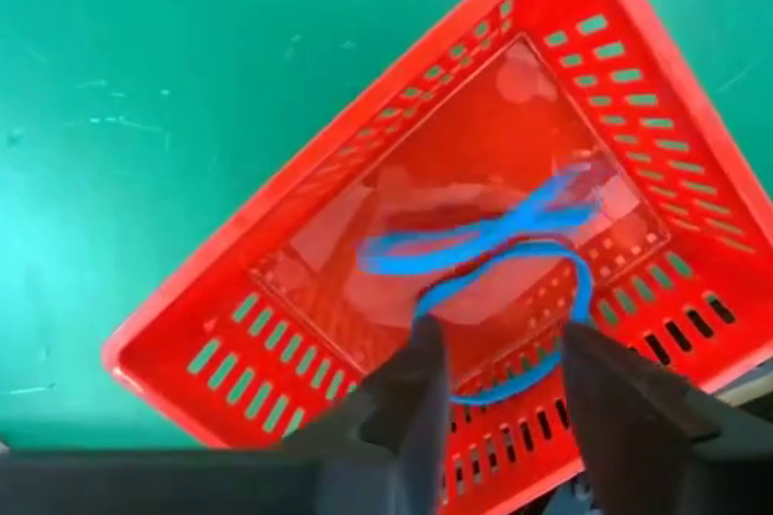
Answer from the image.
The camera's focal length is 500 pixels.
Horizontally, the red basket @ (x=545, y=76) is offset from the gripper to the right.
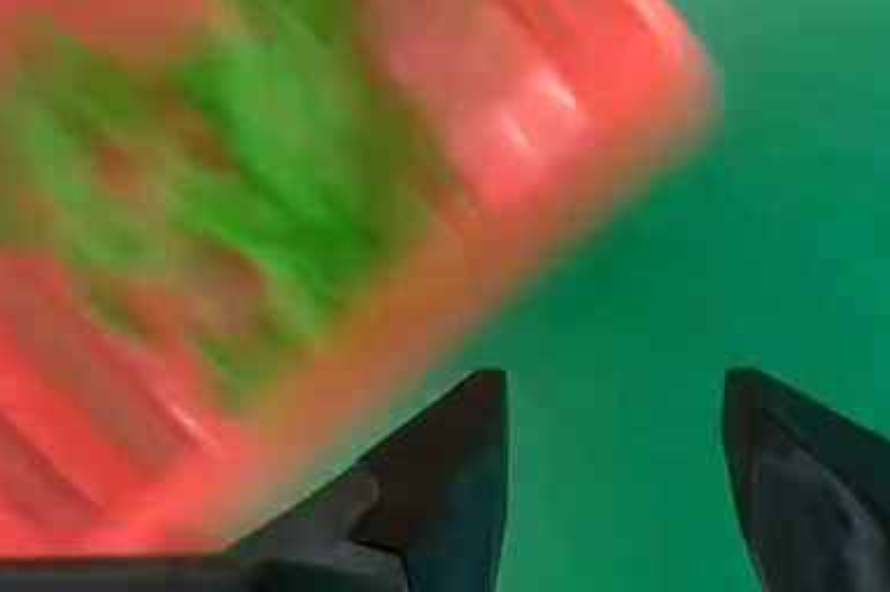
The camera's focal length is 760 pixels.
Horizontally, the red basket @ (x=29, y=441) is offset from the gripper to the left.
